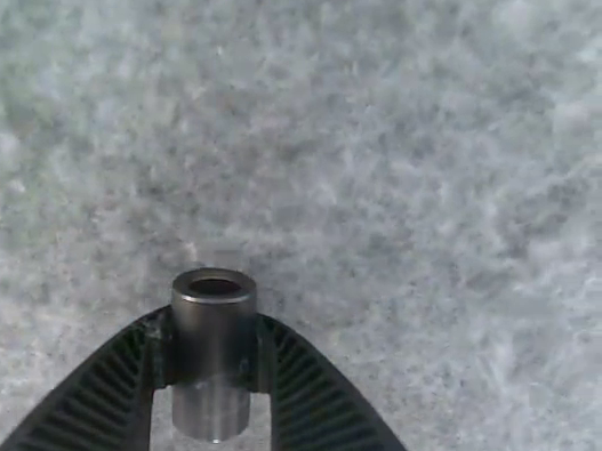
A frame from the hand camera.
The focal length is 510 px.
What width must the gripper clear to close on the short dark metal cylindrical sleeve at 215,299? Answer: 16 millimetres
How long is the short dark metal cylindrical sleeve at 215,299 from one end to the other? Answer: 39 millimetres
